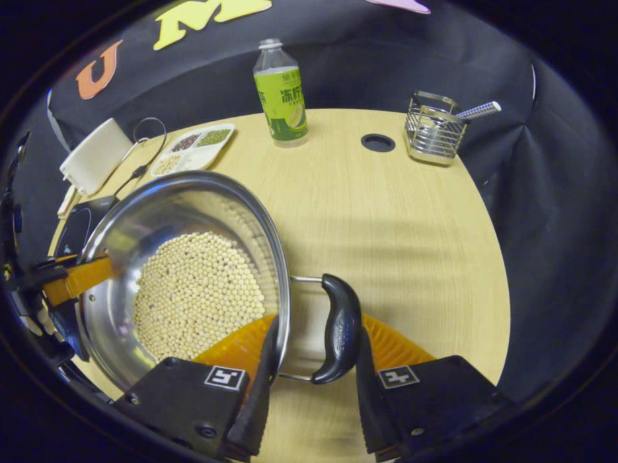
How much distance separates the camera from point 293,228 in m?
0.240

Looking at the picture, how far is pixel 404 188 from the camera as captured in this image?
0.254 metres

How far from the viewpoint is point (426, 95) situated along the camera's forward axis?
0.245m

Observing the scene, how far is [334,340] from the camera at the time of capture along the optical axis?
3.99 inches

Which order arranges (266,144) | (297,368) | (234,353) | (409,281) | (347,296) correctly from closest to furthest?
(234,353)
(347,296)
(297,368)
(409,281)
(266,144)

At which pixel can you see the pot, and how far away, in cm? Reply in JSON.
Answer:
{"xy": [169, 210], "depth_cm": 20.9}

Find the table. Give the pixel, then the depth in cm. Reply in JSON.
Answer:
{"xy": [402, 243], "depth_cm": 21.3}

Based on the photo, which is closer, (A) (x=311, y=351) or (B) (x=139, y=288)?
(A) (x=311, y=351)

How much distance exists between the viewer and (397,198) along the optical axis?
24.6 centimetres

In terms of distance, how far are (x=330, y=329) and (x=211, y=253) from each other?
0.168 metres

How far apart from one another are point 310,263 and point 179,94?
0.663 metres

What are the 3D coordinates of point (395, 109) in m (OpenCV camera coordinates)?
(0.238, -0.384, 0.464)

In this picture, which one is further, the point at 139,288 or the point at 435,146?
the point at 435,146

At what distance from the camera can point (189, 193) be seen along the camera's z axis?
0.193m

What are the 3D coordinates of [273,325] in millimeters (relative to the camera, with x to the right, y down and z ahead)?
(-22, 66, 120)

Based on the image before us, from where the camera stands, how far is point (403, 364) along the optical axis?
7.2cm

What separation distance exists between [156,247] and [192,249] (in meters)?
0.060

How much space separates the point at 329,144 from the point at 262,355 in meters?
0.332

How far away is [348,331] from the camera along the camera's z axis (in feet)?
0.339
